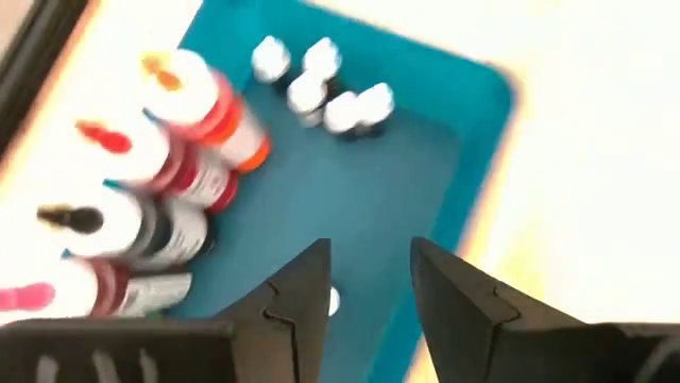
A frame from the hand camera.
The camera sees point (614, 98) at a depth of 238 mm.
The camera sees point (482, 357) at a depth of 62 mm.
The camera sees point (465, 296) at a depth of 67 mm.
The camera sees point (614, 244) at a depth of 221 mm.
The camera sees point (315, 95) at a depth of 214 mm.
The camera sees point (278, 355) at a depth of 52 mm.
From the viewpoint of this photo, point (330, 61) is 215 mm away.
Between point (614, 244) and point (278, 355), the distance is 252 mm.
